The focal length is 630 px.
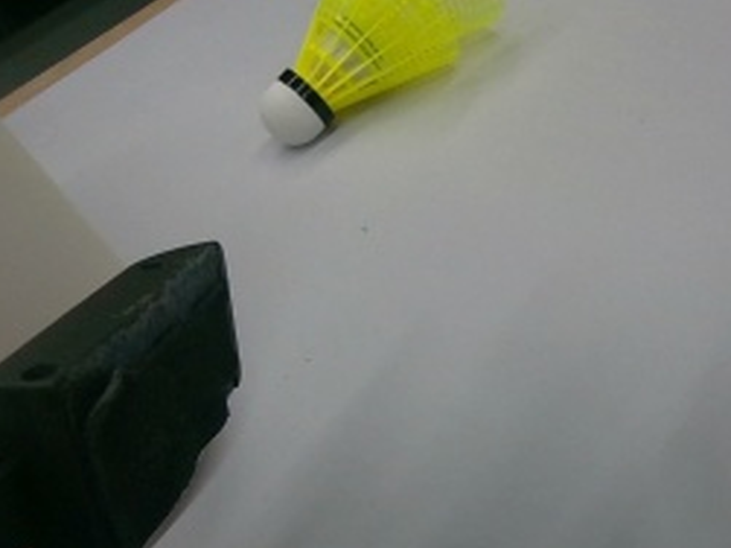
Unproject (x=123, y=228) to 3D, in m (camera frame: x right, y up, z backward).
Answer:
(-0.097, 0.018, -0.279)

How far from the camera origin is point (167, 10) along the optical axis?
18.38 inches

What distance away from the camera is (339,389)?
0.18 meters

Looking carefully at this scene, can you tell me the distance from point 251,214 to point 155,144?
0.315 ft

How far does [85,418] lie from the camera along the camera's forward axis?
7.2 centimetres

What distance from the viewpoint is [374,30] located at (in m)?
0.26

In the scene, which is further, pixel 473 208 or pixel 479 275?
pixel 473 208

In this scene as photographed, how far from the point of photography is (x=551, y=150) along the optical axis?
0.22 m

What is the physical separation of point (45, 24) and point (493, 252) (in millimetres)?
1787

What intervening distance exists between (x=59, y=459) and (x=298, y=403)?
0.367ft

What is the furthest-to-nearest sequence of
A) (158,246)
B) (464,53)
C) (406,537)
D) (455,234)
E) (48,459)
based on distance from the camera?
(464,53) > (158,246) > (455,234) > (406,537) > (48,459)

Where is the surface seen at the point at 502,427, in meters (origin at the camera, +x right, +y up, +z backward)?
(0.034, -0.038, -0.152)

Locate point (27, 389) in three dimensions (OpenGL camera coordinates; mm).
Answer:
(-34, -12, -70)

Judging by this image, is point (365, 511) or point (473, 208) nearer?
point (365, 511)

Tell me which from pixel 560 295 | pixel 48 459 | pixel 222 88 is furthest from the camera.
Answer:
pixel 222 88

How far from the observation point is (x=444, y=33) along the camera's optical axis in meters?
0.26

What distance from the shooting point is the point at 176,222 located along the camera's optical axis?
0.27m

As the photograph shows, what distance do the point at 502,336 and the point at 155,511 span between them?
0.11 m

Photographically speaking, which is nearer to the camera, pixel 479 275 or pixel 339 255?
pixel 479 275

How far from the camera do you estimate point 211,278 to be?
97mm

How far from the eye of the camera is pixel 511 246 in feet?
0.64

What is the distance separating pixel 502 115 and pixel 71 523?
0.21m

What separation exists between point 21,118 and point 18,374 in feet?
1.26
